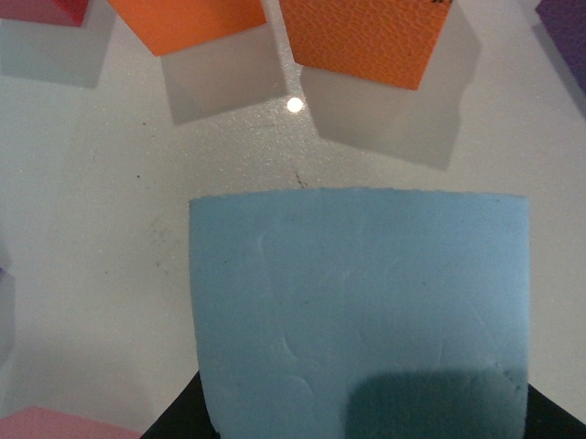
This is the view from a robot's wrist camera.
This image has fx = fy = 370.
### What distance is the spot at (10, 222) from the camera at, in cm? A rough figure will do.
19cm from the camera.

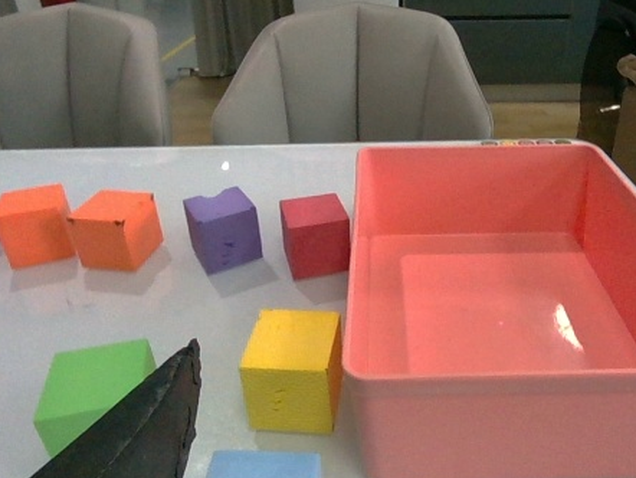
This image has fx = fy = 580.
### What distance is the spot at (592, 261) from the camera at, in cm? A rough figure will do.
55cm from the camera.

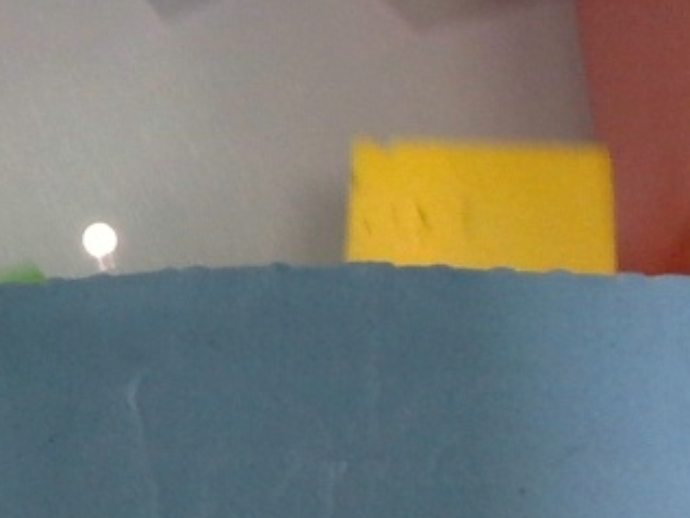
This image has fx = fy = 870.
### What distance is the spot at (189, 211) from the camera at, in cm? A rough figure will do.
28cm from the camera.

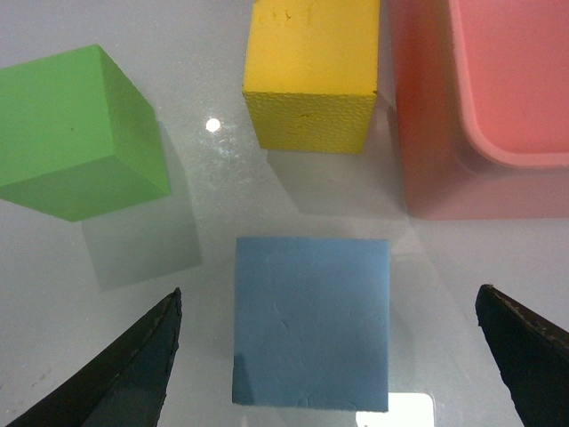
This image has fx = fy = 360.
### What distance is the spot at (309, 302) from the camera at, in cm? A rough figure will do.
13cm from the camera.

